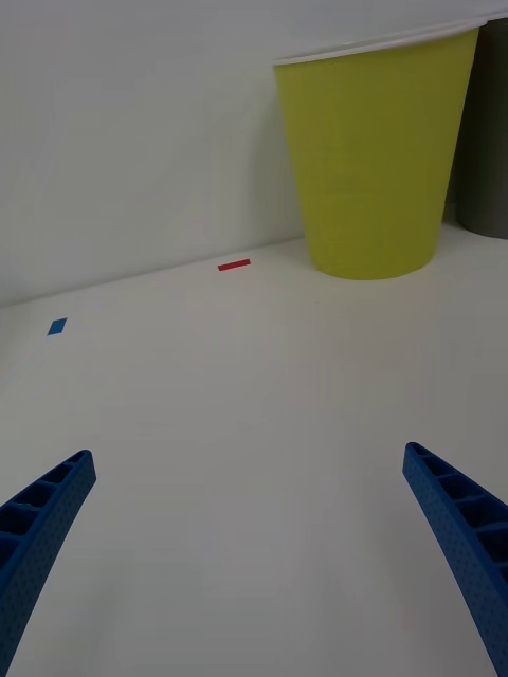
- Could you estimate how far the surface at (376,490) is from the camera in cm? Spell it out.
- Twenty-six centimetres.
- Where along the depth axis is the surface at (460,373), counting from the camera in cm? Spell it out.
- Thirty-three centimetres.
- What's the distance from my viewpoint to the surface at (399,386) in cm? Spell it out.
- Thirty-four centimetres.
